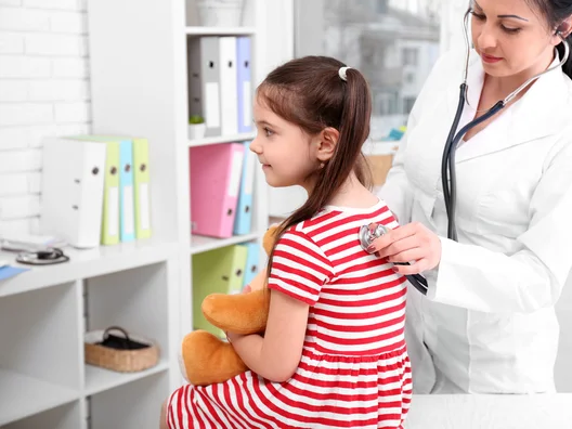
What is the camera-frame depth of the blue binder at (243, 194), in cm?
254.5
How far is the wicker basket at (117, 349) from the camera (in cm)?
227.5
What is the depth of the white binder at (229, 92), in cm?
243.0
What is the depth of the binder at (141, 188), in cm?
230.9
